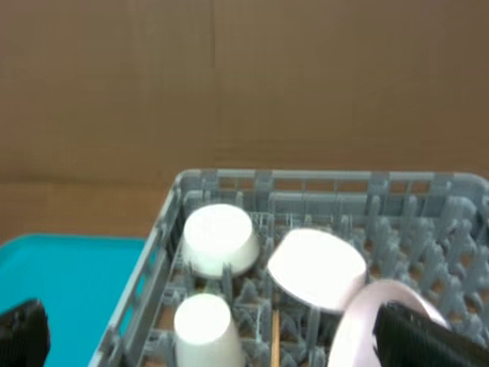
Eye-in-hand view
Estimate how much forward motion is left before the fingertips draw level with the cup seen at (x=211, y=357). Answer: 167 millimetres
Up-down offset from the TCP line to the cup seen at (x=211, y=357), per the wrist camera? Answer: Down: 217 millimetres
